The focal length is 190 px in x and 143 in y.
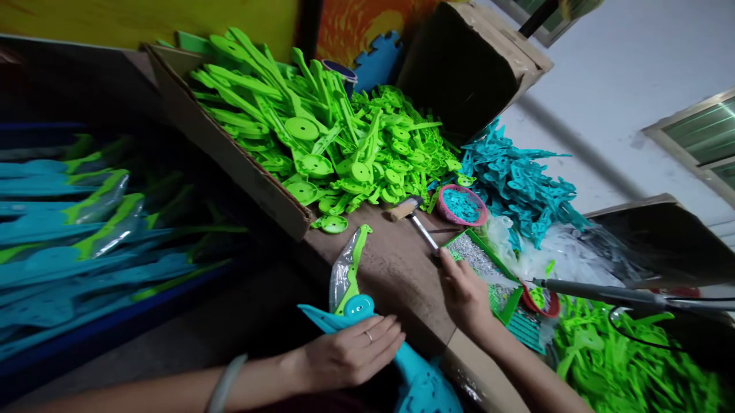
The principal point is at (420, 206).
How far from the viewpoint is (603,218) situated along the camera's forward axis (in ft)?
2.53

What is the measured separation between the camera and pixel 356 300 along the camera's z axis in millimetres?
279

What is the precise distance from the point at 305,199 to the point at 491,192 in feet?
1.90

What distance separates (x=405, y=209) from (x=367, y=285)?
0.693 ft

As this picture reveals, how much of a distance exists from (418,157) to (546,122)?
64.52 inches

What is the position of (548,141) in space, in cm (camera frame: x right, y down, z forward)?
(108.3, -72.7, 156.9)

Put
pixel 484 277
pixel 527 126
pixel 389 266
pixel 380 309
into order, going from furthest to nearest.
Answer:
pixel 527 126
pixel 484 277
pixel 389 266
pixel 380 309

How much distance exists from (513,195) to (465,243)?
0.31 metres

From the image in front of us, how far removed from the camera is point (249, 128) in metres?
0.26

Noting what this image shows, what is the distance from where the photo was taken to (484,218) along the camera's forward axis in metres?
0.53

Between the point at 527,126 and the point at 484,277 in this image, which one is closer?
the point at 484,277

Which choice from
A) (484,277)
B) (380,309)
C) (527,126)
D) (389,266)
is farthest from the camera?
(527,126)

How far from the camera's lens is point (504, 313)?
1.410ft

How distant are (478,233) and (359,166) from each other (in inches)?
15.37

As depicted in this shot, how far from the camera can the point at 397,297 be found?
1.089ft

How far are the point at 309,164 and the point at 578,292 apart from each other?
0.57 m

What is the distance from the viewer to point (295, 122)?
0.29m

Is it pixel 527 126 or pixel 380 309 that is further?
pixel 527 126

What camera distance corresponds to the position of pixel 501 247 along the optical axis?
48.1cm

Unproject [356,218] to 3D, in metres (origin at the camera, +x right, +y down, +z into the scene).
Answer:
(-0.132, 0.032, 0.379)

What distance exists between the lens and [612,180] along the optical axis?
169.5 cm

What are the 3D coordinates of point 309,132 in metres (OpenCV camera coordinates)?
(-0.177, -0.156, 0.295)

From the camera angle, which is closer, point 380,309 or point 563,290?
point 380,309
